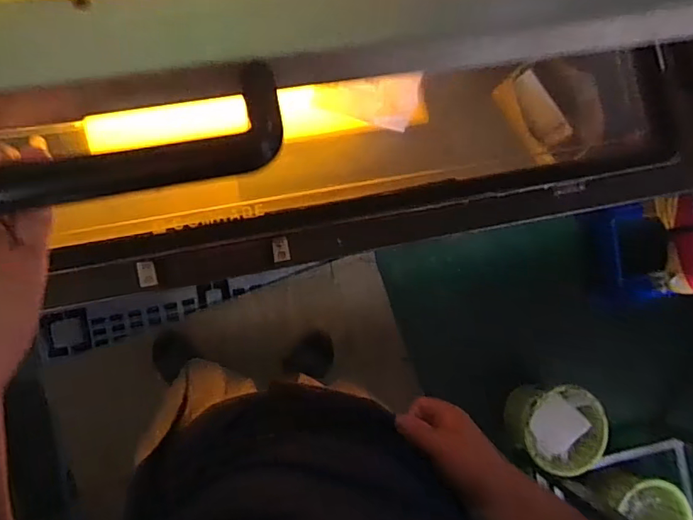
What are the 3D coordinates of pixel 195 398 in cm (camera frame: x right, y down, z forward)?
(-18.7, 17.1, 62.4)

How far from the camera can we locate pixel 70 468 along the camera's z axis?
128.2 centimetres

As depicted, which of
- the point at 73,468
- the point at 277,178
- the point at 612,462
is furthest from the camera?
the point at 612,462

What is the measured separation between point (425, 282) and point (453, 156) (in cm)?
88.5

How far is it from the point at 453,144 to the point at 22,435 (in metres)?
1.223

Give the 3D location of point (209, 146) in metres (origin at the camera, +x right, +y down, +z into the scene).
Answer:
(-0.070, -0.058, 0.255)

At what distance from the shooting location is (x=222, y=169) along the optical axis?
0.859 feet

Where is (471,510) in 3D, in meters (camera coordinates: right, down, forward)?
(0.123, 0.246, 0.496)

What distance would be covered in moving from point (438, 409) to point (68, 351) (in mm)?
1157

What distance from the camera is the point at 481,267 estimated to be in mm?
1677

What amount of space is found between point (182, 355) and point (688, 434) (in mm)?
2033

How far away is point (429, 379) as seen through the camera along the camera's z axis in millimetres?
1775

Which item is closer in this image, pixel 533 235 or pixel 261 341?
pixel 261 341

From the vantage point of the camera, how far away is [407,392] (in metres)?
1.409

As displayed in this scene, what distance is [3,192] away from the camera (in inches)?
9.70

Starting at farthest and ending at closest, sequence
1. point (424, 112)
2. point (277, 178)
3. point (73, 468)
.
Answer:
1. point (73, 468)
2. point (424, 112)
3. point (277, 178)

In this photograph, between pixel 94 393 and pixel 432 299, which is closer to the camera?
pixel 94 393

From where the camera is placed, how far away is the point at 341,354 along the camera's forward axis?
1445 millimetres

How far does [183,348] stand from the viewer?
4.652 feet

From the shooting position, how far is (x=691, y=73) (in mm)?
687

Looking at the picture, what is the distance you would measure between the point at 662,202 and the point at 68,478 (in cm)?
172.8

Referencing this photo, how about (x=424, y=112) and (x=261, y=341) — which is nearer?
(x=424, y=112)

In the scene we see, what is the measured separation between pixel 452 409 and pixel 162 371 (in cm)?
107.9
